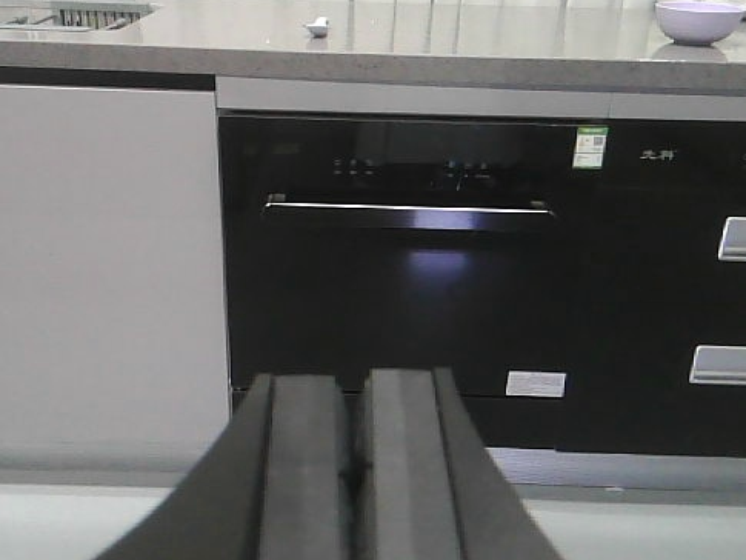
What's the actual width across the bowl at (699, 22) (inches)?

2.6 inches.

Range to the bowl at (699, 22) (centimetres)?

116.9 centimetres.

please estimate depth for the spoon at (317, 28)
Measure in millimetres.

1205 millimetres.

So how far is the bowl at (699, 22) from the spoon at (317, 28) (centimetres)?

58.6 centimetres.

